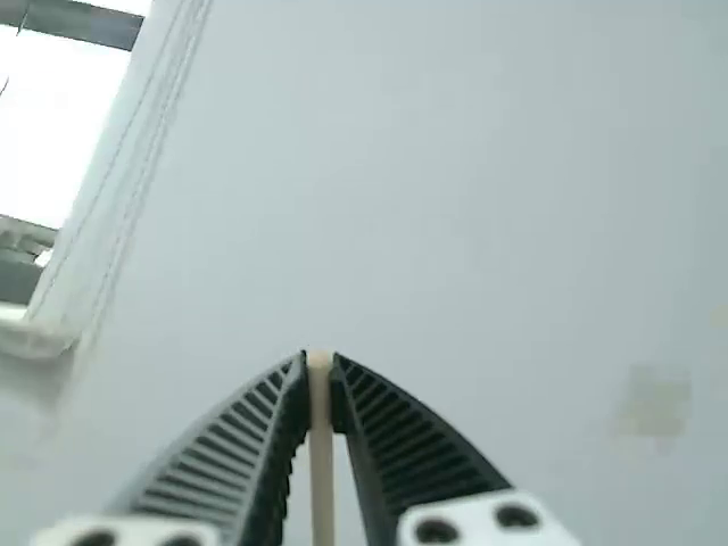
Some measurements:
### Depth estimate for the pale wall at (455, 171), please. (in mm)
498 millimetres

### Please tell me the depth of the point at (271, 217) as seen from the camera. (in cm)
51.5 centimetres

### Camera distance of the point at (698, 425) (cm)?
46.1 centimetres

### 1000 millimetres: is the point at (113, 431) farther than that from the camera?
no

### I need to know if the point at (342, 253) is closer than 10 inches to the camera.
no

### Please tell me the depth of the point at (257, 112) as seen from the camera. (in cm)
52.3 centimetres

